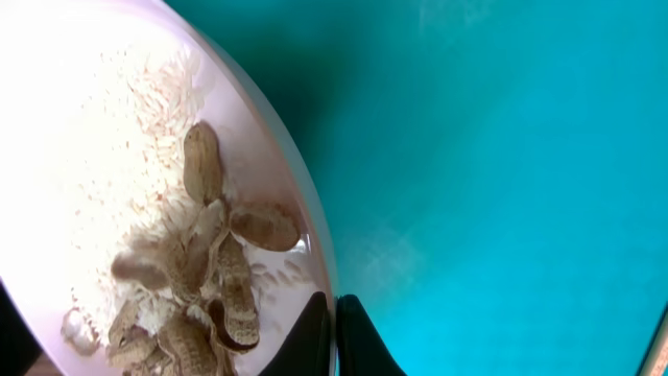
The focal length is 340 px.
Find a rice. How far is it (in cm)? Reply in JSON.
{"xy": [121, 181], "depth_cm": 11.4}
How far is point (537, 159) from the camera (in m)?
0.146
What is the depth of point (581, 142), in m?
0.142
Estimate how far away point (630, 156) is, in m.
0.142
